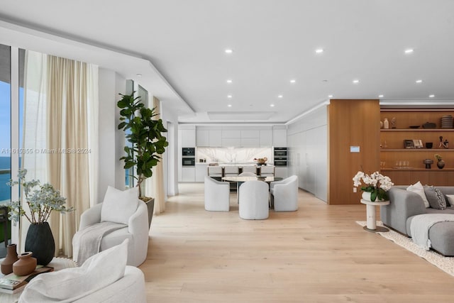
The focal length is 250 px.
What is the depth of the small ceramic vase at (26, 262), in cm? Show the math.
Opposite edges: (12, 264), (37, 264)
Real size ≈ 16.9 cm
Apparent size = 37 − 12 = 25 px
Distance from the camera = focal length × real size / apparent size = 250 × 16.9 / 25 = 169.0 cm
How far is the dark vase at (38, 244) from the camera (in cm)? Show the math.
Opposite edges: (40, 222), (40, 265)
Real size ≈ 34.2 cm
Apparent size = 265 − 222 = 43 px
Distance from the camera = focal length × real size / apparent size = 250 × 34.2 / 43 = 198.8 cm
